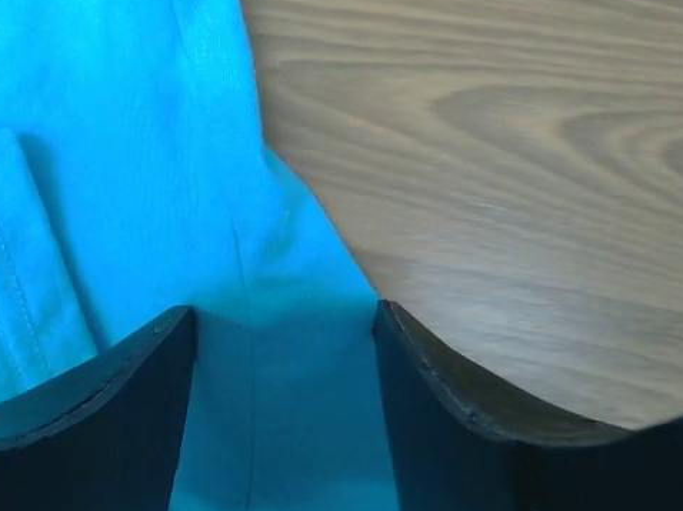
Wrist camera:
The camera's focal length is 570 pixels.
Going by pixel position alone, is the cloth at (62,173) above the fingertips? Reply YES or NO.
YES
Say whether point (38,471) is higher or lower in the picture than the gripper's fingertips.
lower
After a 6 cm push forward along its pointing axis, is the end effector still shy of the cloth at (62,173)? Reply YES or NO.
NO
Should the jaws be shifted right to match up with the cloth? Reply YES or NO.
NO
